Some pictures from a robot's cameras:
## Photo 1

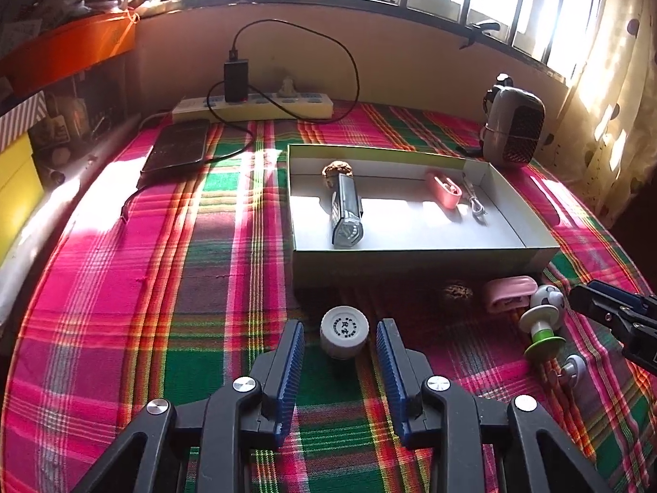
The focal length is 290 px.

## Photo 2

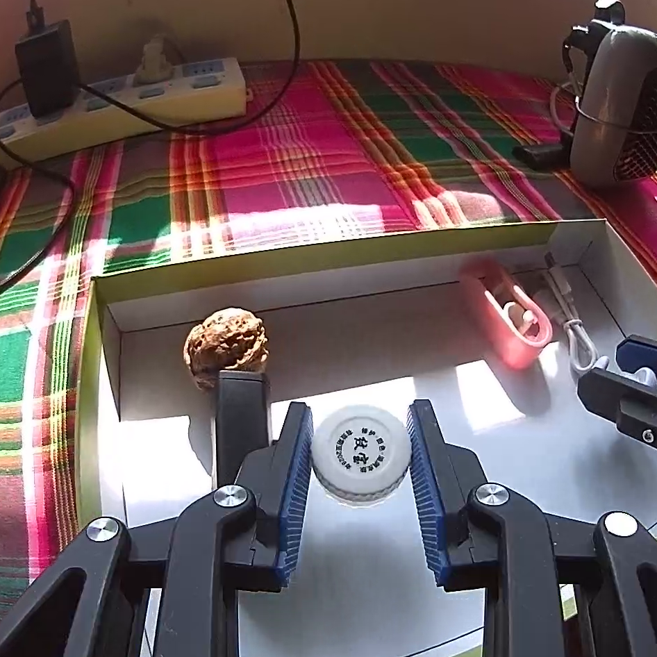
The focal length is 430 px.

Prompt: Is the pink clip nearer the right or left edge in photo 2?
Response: right

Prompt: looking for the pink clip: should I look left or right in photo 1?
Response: right

